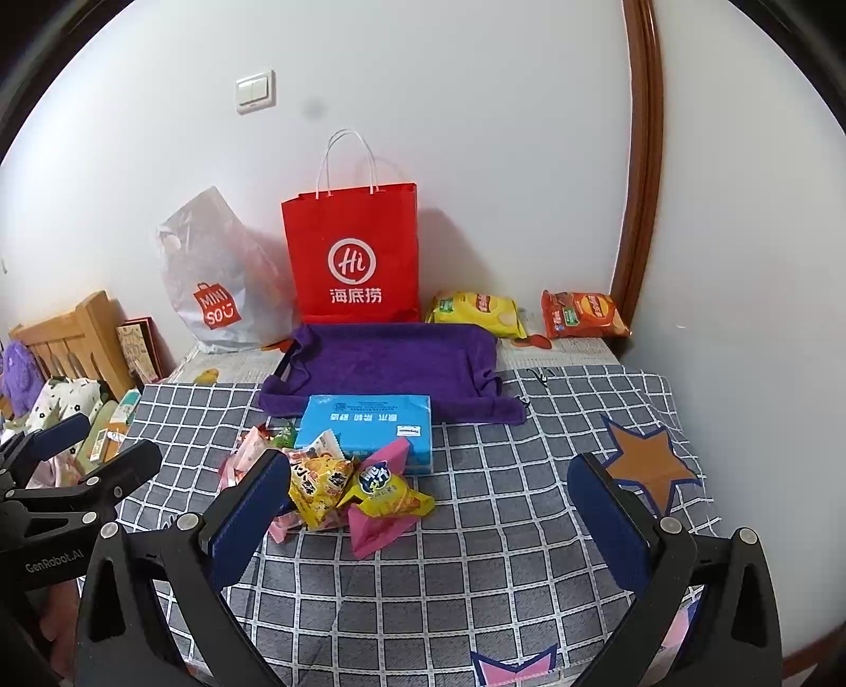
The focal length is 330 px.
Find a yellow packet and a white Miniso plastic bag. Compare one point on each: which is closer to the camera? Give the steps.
Yellow packet: pixel (495, 313), depth ≈ 61.4 cm
White Miniso plastic bag: pixel (224, 287), depth ≈ 48.7 cm
Comparison: 48.7 < 61.4
Answer: white Miniso plastic bag
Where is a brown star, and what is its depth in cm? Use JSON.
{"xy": [644, 461], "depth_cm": 35.9}
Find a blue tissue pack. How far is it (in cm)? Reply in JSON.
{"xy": [365, 423], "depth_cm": 35.9}
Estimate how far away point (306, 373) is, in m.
0.51
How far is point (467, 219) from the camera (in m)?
0.59
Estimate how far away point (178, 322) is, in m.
0.70
